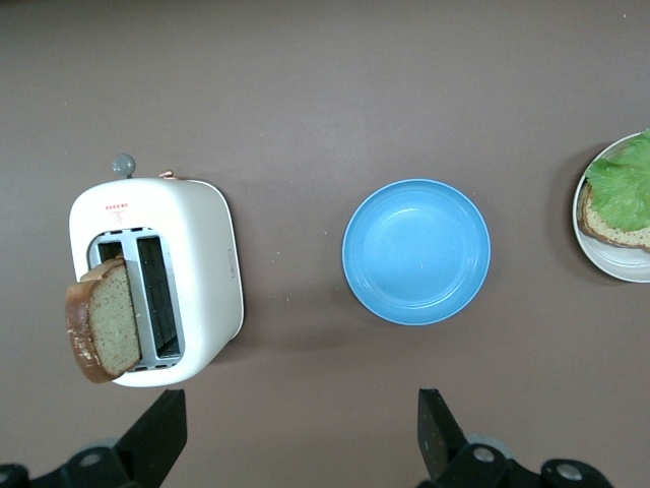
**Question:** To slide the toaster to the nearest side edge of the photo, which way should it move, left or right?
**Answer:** Left

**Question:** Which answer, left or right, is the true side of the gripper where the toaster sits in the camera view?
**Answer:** Left

